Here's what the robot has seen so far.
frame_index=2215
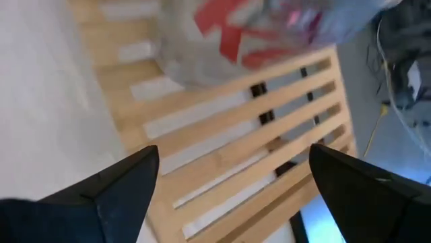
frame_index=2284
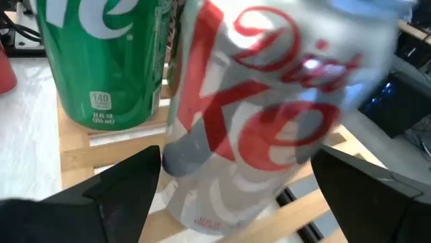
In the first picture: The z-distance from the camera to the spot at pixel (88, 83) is 27.6 cm.
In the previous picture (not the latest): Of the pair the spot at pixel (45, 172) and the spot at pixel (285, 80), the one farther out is the spot at pixel (45, 172).
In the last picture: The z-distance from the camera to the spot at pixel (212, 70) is 6.4 cm.
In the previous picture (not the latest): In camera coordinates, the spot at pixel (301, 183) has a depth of 22.5 cm.
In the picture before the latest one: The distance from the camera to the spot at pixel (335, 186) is 8.9 cm.
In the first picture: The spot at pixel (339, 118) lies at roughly 26.0 cm from the camera.
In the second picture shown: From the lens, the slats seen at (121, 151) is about 14.3 cm away.
